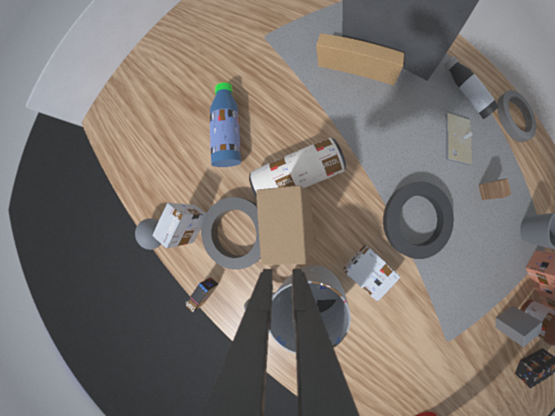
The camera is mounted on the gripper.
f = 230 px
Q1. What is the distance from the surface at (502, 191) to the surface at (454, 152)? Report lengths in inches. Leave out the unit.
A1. 4

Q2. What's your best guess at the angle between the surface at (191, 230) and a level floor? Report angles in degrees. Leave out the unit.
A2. 90

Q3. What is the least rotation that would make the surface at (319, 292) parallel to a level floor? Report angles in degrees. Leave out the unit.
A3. 0

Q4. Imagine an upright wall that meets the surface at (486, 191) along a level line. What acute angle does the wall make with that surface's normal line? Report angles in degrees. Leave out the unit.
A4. 90

